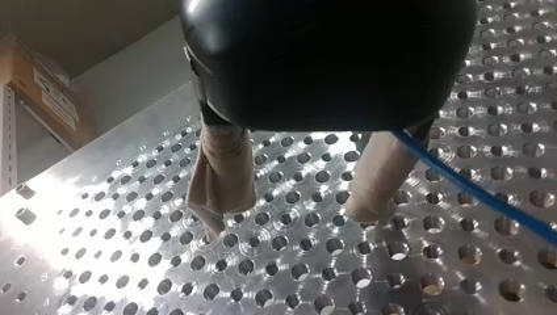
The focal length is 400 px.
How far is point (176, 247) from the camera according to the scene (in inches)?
8.59

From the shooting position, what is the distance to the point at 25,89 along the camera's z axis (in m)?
1.253

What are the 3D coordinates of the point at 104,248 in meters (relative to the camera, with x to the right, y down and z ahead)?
(-0.105, 0.046, 0.236)

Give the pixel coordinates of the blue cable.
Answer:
(473,190)

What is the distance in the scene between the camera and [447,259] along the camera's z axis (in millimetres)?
165

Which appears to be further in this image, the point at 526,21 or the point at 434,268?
the point at 526,21

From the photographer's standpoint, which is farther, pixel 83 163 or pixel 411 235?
pixel 83 163

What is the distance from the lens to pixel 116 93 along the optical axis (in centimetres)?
182.5

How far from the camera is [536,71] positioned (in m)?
0.216

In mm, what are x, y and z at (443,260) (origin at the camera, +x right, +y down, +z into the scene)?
(66, 37, 165)

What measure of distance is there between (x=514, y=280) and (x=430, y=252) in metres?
0.032

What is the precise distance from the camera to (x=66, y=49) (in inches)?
79.77

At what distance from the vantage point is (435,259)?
0.167m

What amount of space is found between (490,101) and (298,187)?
0.365 ft

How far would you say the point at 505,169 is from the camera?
183 mm

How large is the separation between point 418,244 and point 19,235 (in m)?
0.257

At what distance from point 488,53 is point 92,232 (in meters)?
0.263

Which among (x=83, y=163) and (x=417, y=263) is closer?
(x=417, y=263)
